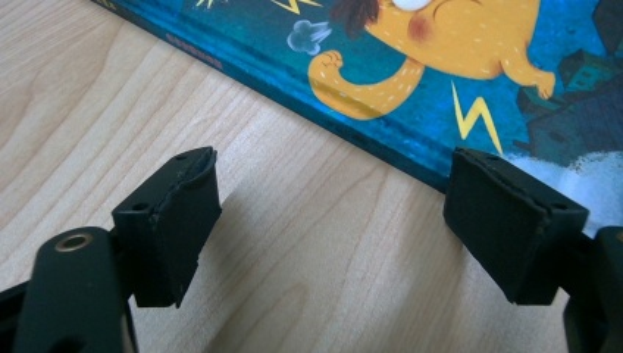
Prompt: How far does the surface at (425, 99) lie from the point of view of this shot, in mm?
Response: Estimated at 102 mm.

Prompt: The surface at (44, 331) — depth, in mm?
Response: The depth is 44 mm.

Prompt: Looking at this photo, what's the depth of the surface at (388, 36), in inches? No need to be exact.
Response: Close to 4 in.

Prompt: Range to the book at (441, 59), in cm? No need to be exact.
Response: About 11 cm.

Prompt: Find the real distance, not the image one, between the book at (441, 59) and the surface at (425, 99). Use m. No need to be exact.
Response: About 0.02 m, straight-line.

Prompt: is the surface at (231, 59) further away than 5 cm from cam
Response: yes

